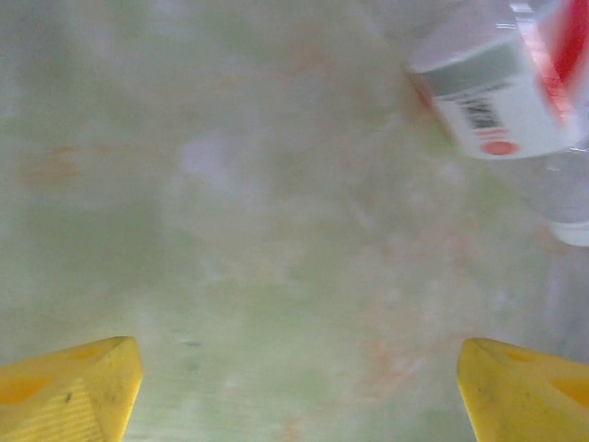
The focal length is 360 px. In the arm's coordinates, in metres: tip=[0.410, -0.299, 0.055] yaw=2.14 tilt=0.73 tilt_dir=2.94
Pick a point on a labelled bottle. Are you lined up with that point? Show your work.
Labelled bottle: at (497, 91)
Where the gripper would land if it went straight down: (244, 304)
Gap right in the picture ≈ 0.075 m
Gap up in the picture ≈ 0.076 m
Picture right, in the arm's axes = (cos(yaw), sin(yaw)) = (cos(2.14), sin(2.14)) = (-0.539, 0.842)
Picture up, in the arm's axes = (-sin(yaw), cos(yaw)) = (-0.842, -0.539)
Move = gap right * picture right + gap up * picture up = 0.075 * (-0.539, 0.842) + 0.076 * (-0.842, -0.539) = (-0.104, 0.022) m
Target = tip + move = (0.410, -0.299) + (-0.104, 0.022) = (0.306, -0.277) m
Distance to move = sqrt((-0.104)^2 + 0.022^2) = 0.106 m
Lined up (within 0.02 m)? 0.106 >= 0.02, so no
